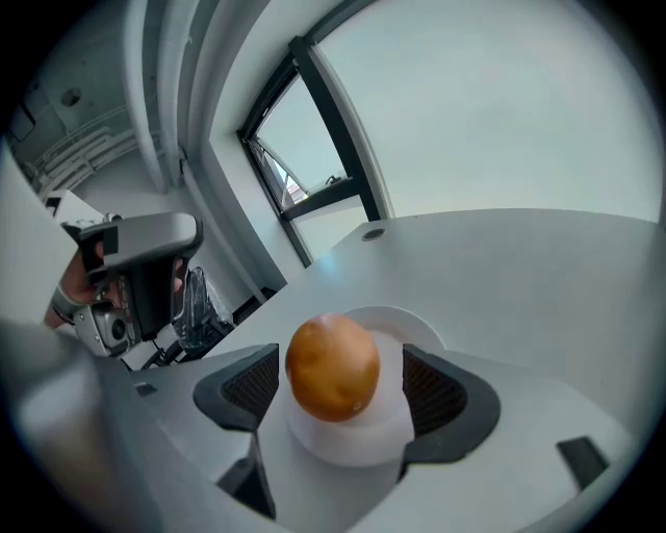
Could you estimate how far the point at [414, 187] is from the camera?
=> I'd estimate 0.626 meters.
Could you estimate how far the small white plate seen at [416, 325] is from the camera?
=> I'd estimate 0.130 meters.
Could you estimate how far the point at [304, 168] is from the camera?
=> I'd estimate 1.134 meters.
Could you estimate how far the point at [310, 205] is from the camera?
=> I'd estimate 1.052 meters.
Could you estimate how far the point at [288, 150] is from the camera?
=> I'd estimate 1.029 meters.
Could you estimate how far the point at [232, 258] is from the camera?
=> I'd estimate 1.564 meters.
